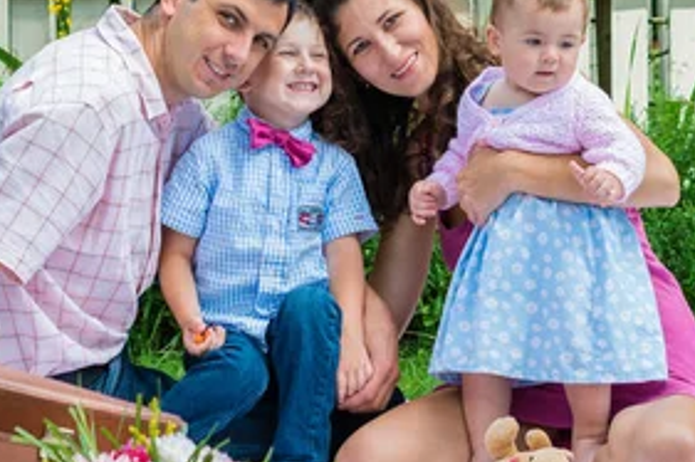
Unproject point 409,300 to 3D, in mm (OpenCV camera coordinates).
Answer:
(142, 160, 4764)

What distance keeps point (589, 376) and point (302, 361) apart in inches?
23.5

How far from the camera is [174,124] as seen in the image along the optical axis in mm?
4549

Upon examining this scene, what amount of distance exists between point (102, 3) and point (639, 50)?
1.90 meters

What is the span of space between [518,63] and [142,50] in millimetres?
792

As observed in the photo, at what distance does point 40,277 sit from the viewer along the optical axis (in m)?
4.17

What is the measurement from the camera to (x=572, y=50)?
431 cm

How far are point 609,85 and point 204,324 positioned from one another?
128 inches

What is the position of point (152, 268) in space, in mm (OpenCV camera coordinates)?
(-422, 81, 4408)

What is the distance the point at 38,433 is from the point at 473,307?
48.7 inches

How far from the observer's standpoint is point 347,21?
4595mm

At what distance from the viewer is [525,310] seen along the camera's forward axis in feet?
14.2

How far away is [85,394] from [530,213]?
118 centimetres

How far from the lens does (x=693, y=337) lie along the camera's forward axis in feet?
15.0

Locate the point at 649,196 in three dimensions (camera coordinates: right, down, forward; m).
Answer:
(0.65, -0.08, 4.44)

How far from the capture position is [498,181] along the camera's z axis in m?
4.36

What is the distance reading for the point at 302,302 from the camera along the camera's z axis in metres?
4.36

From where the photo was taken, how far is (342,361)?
4.45m
